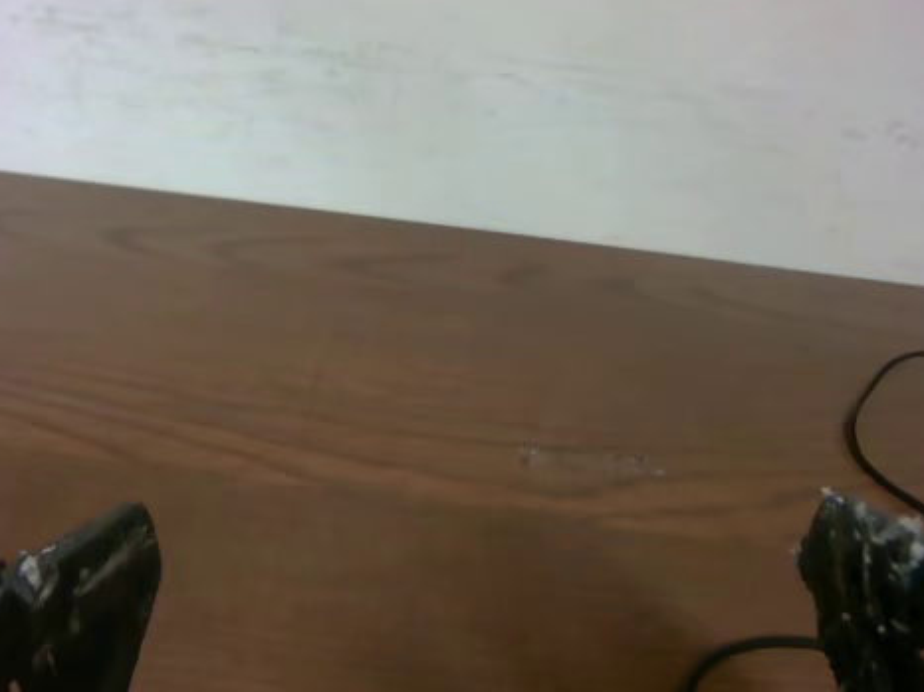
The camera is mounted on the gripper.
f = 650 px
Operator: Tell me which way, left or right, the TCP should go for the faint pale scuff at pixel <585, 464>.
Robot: Right.
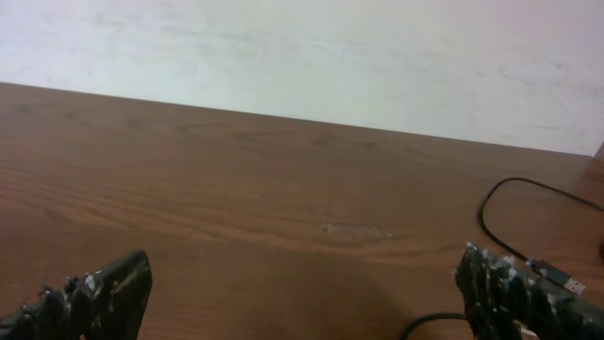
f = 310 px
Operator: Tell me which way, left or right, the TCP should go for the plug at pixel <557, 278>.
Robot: Right.
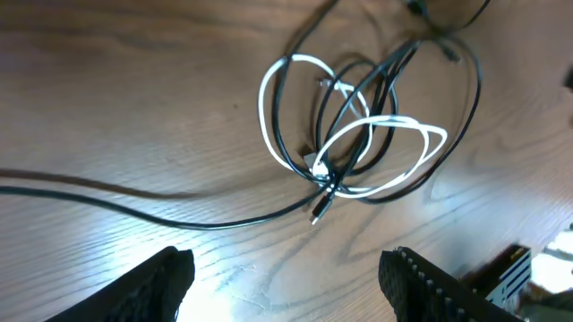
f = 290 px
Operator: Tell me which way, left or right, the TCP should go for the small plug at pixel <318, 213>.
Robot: Right.
